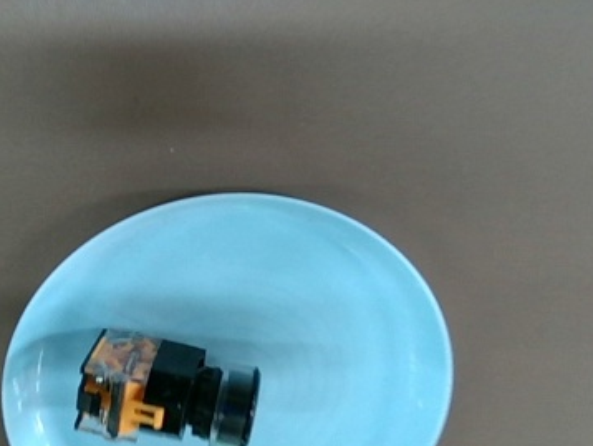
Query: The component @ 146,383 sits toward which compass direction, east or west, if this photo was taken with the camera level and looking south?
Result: east
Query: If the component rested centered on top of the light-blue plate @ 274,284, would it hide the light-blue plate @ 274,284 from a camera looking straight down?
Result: no
